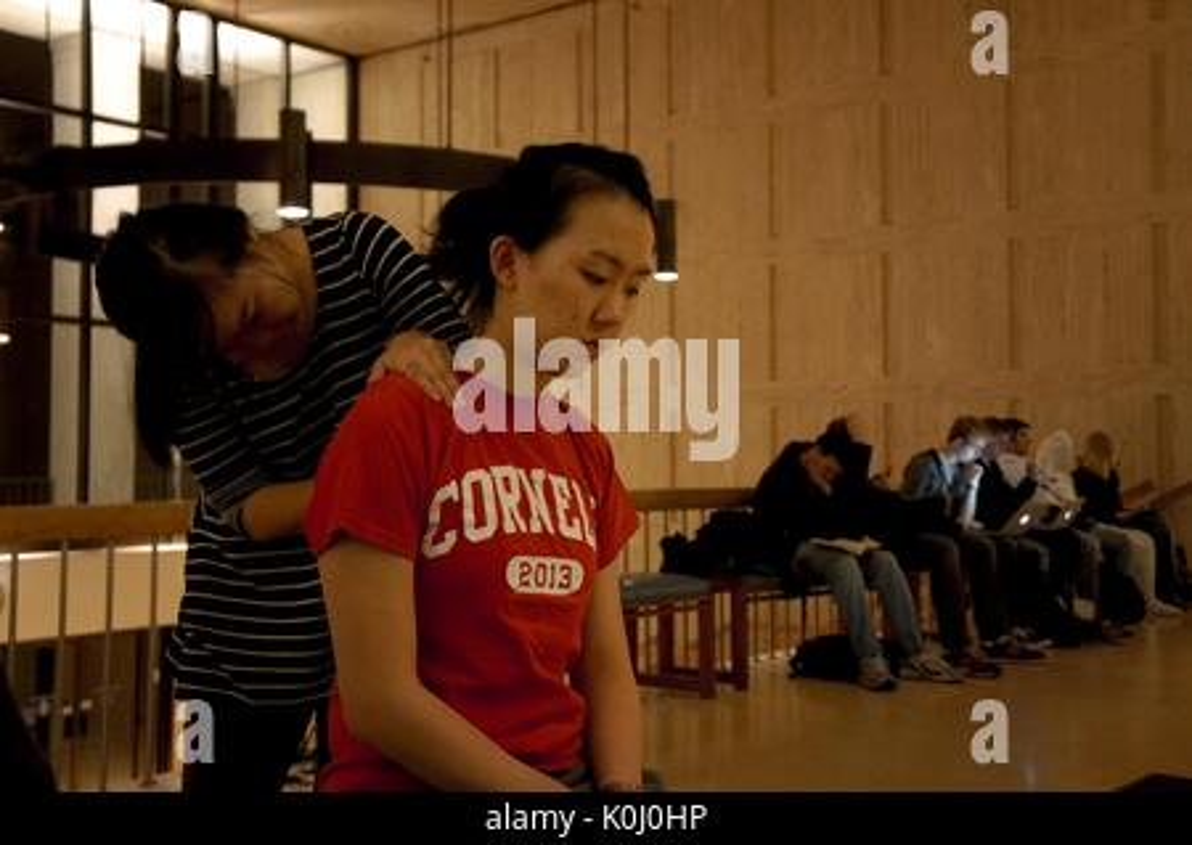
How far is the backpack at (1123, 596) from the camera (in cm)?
786.7
